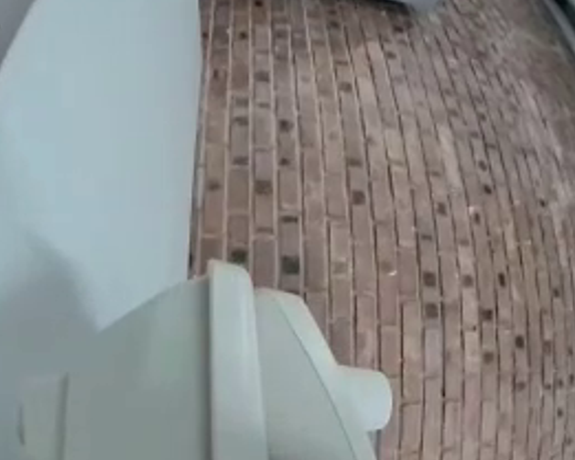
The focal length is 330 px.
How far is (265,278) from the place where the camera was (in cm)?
72.0

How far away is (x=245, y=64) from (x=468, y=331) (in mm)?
912

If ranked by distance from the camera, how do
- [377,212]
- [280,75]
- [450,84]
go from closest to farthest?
[377,212]
[280,75]
[450,84]

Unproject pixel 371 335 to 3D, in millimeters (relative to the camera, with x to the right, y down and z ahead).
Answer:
(192, 226, 716)

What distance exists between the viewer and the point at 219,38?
0.98 metres

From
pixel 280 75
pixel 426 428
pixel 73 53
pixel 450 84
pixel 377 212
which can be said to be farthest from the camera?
pixel 450 84

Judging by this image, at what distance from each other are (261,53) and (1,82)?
3.198 feet

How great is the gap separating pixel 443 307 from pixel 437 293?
36 millimetres

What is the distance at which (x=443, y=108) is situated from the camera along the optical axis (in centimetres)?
103.7

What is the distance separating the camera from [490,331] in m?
0.79

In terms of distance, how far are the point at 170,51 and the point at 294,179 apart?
41.5 centimetres

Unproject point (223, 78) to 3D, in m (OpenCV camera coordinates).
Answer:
(-0.161, -0.420, 0.921)

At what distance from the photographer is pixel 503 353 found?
77.1 cm

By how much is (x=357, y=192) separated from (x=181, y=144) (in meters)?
0.43

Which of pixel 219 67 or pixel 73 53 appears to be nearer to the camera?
pixel 73 53

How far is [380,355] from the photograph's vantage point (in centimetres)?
70.3

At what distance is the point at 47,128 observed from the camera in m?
0.15

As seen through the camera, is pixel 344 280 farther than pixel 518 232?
No

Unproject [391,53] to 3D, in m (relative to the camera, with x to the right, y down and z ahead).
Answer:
(0.332, -0.576, 1.089)

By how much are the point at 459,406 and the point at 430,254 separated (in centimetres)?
37.8

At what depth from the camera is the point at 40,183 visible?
0.15 meters

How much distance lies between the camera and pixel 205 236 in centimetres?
73.3
